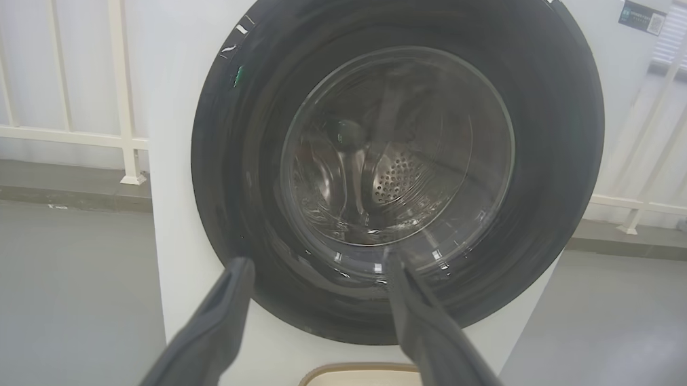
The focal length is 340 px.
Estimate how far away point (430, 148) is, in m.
0.44
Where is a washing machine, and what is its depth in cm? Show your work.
Location: (387, 104)
Endpoints: (152, 186), (594, 186)
Apparent size = 594 − 152 = 442 px
Actual size ≈ 51.2 cm
Depth = focal length × actual size ÷ apparent size = 340 × 51.2 ÷ 442 = 39.4 cm
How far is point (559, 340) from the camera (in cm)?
83.6
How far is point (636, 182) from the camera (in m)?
1.32
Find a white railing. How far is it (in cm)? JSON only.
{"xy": [130, 144], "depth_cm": 107.2}
